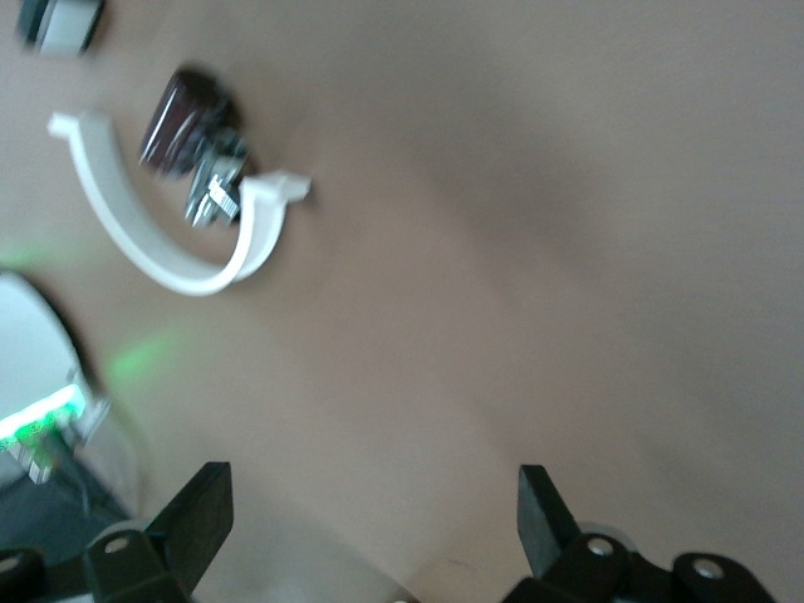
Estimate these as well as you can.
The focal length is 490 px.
the white handle near x=266, y=194 along-axis offset from the jaw tips	0.094 meters
lateral gap from the gripper to the white handle near x=266, y=194	left: 0.061 meters
Wrist-cam up/down from the gripper's centerline toward the white handle near x=266, y=194	up
